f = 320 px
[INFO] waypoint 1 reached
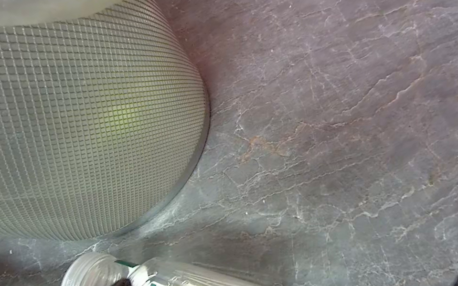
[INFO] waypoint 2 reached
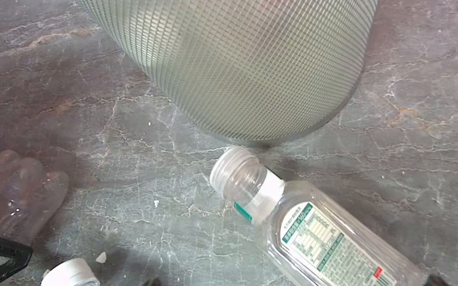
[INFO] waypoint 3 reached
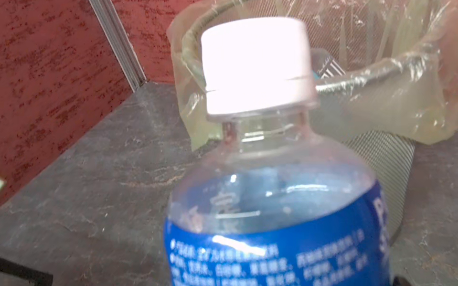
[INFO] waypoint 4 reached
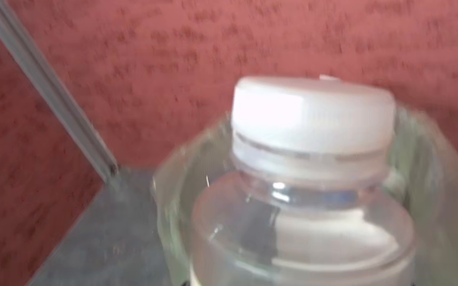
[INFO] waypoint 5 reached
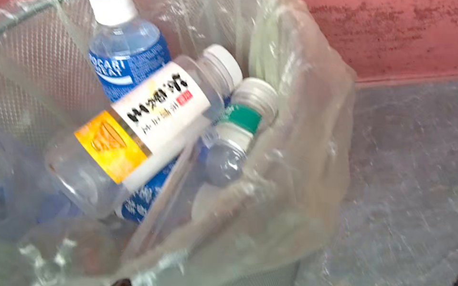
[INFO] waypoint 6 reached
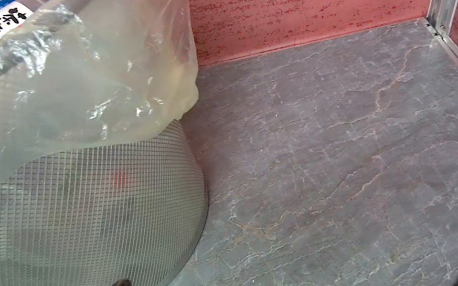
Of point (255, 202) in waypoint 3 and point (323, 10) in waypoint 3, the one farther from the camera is point (323, 10) in waypoint 3.
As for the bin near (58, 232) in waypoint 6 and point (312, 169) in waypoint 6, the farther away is point (312, 169) in waypoint 6.
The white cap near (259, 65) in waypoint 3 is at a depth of 8 centimetres.
